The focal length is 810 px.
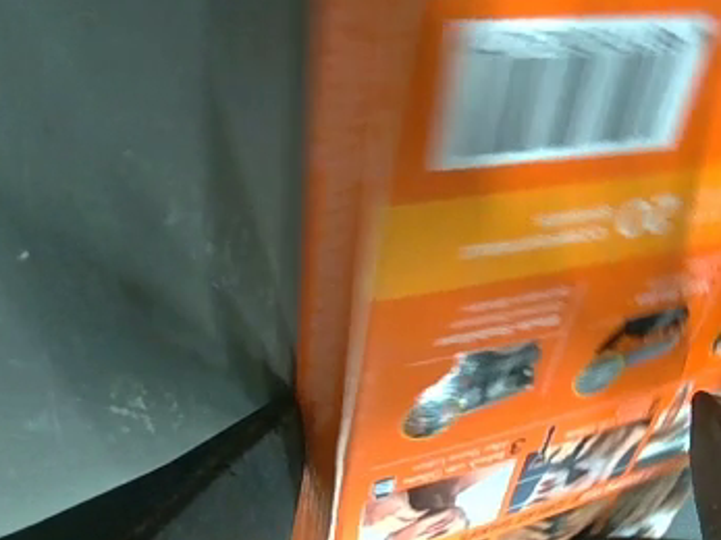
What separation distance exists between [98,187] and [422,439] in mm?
60

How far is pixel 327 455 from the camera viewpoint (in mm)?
133

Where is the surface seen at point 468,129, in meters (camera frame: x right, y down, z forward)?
(0.012, -0.016, 0.093)

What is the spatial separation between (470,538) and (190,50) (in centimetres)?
10.6

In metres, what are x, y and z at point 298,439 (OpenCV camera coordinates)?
(-0.011, 0.030, 0.146)

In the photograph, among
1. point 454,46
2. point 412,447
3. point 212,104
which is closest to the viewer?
point 454,46

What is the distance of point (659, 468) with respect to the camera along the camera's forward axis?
172 millimetres

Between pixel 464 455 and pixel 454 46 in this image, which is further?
pixel 464 455

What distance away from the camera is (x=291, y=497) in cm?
14.2

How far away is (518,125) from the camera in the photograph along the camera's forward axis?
9.5 cm

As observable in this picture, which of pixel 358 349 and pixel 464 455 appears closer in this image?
pixel 358 349

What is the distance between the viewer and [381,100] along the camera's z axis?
90 mm

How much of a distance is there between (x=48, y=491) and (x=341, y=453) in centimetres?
5.1

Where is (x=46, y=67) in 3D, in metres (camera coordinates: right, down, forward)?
(-0.034, -0.022, 0.097)

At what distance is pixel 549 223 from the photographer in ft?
0.352

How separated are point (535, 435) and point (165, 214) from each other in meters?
0.073

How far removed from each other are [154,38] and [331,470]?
70 mm

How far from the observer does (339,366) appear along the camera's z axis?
0.119 metres

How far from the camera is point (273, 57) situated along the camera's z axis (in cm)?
10.6

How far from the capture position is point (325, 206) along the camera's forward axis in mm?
113

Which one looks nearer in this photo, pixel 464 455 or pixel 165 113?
pixel 165 113

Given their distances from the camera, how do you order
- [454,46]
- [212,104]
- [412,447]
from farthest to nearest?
[412,447] > [212,104] > [454,46]
